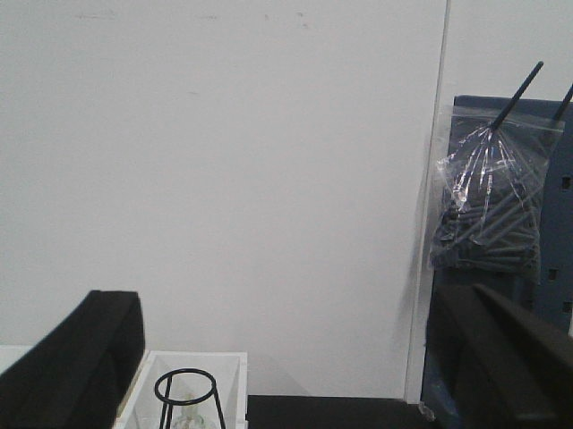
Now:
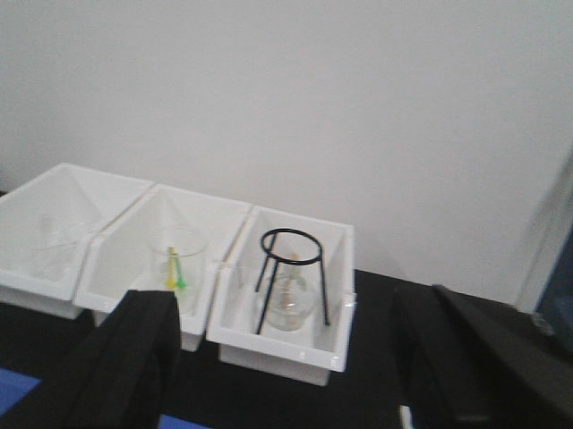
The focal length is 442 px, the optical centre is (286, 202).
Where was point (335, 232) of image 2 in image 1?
[231, 362]
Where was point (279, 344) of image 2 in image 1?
out of view
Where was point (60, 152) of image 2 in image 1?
out of view
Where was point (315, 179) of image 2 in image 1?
[206, 314]
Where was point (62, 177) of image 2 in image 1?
out of view
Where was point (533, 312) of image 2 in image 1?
[418, 401]
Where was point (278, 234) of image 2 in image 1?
[174, 376]
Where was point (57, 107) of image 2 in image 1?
out of view
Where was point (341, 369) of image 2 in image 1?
out of view
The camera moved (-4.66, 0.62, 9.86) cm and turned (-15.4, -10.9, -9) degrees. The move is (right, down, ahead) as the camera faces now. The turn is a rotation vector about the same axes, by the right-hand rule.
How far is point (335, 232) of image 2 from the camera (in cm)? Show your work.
Same point in image 1: (231, 362)
Lens distortion: small
Without the rotation = (231, 362) rotated by (15.4, 10.9, 9) degrees = (302, 233)
Disparity in x = 302 − 335 = -33 px
Pixels from centre = 302 − 286 = 16 px
Depth = (focal length × move right − pixels from centre × move ahead) / disparity = (442 × (-4.66) − 16 × 9.86) / (-33) = (-2059.72 − 157.76) / (-33) = -2217.48 / (-33) = 67.2 cm
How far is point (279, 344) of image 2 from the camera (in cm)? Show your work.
Same point in image 1: out of view, so can't triangulate
Depth ≈ 49.1 cm
